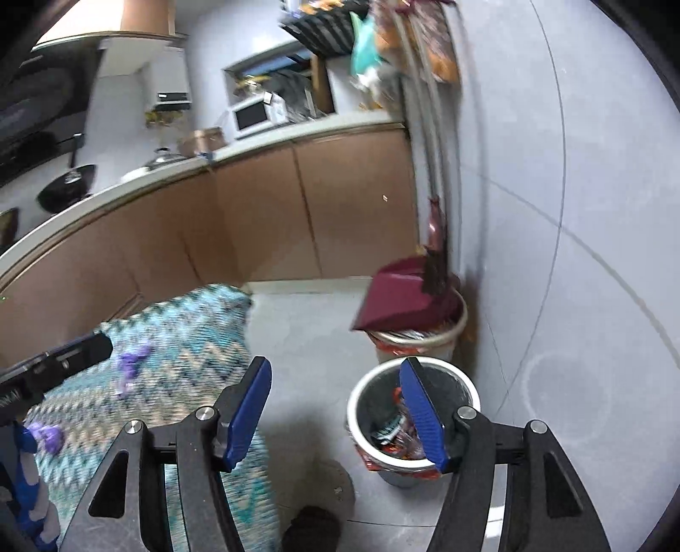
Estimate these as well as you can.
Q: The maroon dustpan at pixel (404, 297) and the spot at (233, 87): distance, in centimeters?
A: 182.3 centimetres
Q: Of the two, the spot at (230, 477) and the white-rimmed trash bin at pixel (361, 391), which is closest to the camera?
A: the spot at (230, 477)
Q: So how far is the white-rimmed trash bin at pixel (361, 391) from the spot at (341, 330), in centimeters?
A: 57.0 centimetres
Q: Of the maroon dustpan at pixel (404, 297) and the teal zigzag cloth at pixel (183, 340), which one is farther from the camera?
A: the maroon dustpan
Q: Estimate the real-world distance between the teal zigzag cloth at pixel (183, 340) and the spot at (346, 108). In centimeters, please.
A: 145.4 centimetres
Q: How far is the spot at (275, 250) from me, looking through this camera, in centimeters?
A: 123.1 centimetres
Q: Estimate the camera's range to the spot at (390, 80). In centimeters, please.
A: 56.7 centimetres
